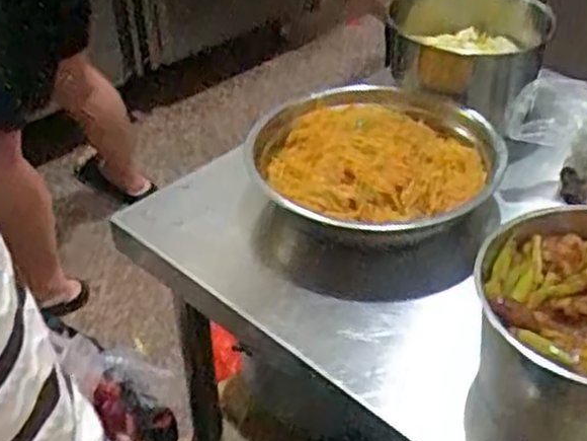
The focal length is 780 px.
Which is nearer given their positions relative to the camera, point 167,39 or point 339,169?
point 339,169

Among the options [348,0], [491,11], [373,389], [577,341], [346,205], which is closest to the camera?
[577,341]

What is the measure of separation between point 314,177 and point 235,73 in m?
1.677

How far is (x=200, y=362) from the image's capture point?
97.6 centimetres

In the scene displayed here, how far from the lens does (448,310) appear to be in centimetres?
66.9

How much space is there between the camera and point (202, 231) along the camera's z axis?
0.809m

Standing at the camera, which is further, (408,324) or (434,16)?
(434,16)

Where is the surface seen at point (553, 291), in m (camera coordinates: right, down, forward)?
(0.204, 0.056, 0.600)

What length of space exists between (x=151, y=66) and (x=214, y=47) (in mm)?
224

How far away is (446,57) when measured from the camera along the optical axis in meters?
0.856

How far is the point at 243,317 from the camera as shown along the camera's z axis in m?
0.703

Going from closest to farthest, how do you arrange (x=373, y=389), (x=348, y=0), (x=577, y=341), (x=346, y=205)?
(x=577, y=341)
(x=373, y=389)
(x=346, y=205)
(x=348, y=0)

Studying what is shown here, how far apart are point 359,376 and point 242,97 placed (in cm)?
183.1

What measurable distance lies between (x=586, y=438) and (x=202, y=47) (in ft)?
6.520

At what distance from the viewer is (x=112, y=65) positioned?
2.438 meters

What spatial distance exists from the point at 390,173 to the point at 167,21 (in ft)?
5.590

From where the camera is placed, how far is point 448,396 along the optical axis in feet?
2.022

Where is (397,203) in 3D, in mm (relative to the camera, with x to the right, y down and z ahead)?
(99, -16, 739)

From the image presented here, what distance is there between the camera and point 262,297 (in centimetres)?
71.8

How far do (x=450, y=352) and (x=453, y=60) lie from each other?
0.359m

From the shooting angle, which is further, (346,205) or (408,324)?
(346,205)

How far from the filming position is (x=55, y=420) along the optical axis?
0.998 feet

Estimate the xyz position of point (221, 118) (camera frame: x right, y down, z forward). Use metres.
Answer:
(-0.220, -0.313, 2.406)
